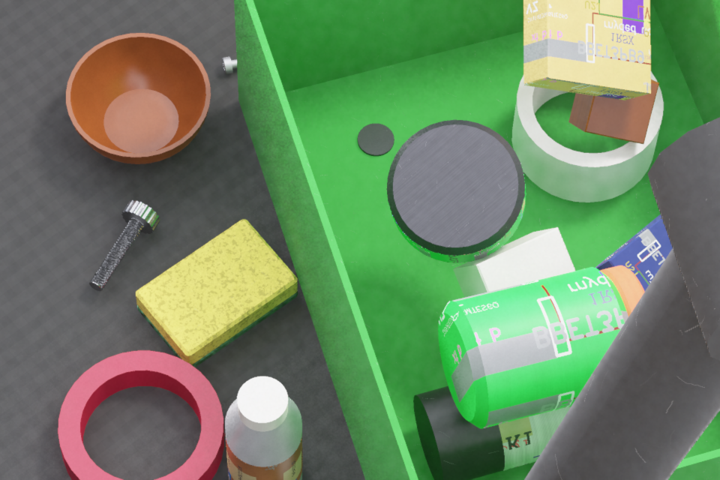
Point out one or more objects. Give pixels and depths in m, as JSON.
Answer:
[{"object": "bowl", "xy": [138, 97], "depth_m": 1.781}, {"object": "bottle", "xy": [264, 433], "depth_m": 1.564}]

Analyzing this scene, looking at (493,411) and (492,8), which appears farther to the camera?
(492,8)

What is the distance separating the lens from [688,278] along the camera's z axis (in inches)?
39.54

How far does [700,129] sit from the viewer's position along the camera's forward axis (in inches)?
39.53

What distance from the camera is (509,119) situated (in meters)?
1.779

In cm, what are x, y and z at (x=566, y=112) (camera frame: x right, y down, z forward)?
(14.0, -8.6, 178.2)

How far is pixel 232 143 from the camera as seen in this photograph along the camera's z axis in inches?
69.70

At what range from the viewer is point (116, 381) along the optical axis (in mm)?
1670

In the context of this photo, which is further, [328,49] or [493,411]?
[328,49]

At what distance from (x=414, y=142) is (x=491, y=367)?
0.166 metres

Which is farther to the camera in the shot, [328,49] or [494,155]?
[328,49]

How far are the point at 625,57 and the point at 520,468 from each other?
0.267 metres

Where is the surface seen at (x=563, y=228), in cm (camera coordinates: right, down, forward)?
(13.5, -0.8, 174.1)

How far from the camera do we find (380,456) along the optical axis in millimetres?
1566

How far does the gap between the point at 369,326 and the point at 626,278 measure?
20.7 cm

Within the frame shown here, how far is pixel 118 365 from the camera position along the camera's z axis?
166.6 centimetres

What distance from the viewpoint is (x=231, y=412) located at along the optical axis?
158.1 centimetres

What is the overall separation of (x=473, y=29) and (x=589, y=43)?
0.160 m
